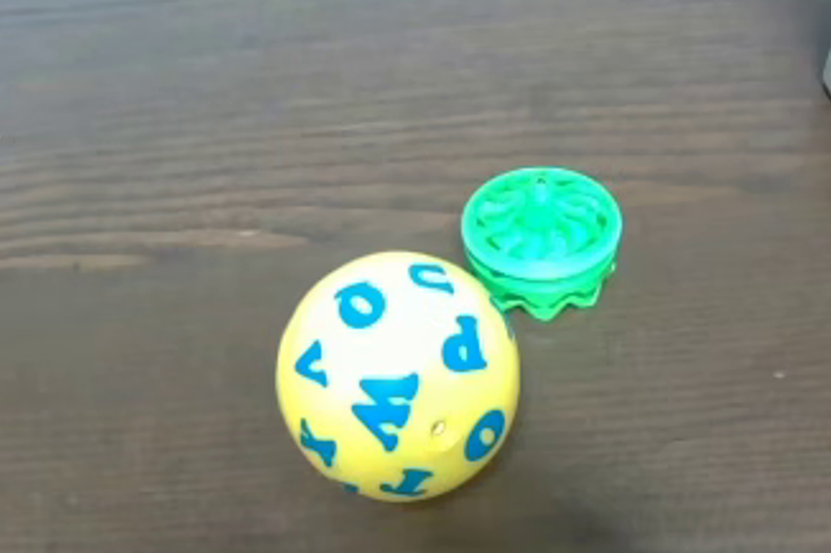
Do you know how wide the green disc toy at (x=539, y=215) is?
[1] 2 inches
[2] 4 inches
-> [1]
